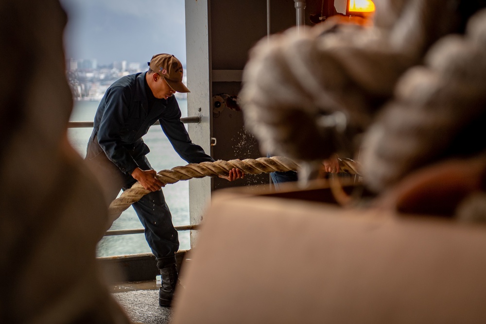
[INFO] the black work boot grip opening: 9cm
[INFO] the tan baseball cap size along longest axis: 28cm
